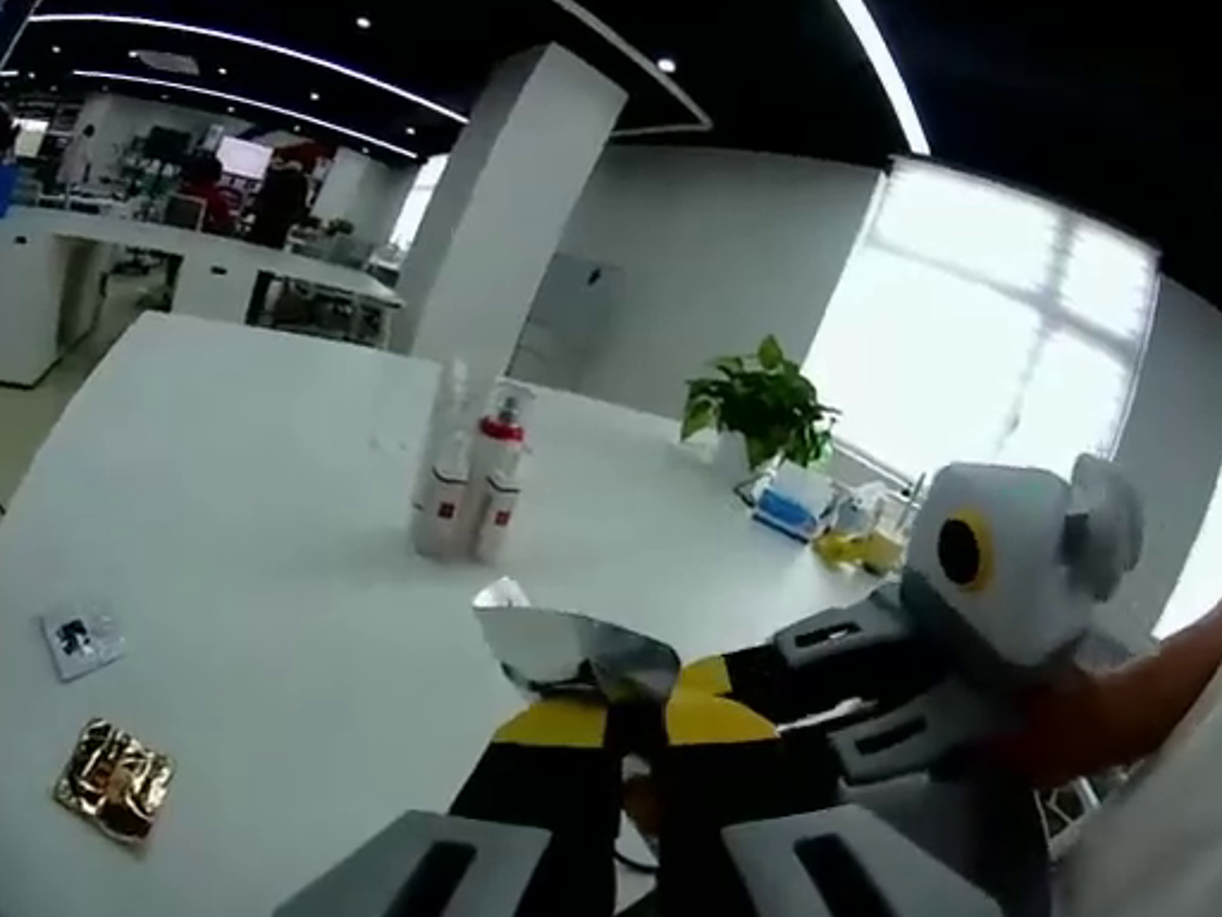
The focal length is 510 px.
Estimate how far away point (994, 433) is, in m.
2.003
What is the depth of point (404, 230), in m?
4.888
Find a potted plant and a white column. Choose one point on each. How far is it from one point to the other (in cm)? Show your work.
Potted plant: pixel (757, 402), depth ≈ 118.7 cm
White column: pixel (528, 146), depth ≈ 248.8 cm
Offset in the image plane ≈ 190.9 cm
Depth offset = 248.8 - 118.7 = 130.1 cm
Straight-line distance = sqrt(offset in the image plane^2 + depth offset^2) = sqrt(190.9^2 + 130.1^2) = 231.0 cm
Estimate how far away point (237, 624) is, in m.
0.248
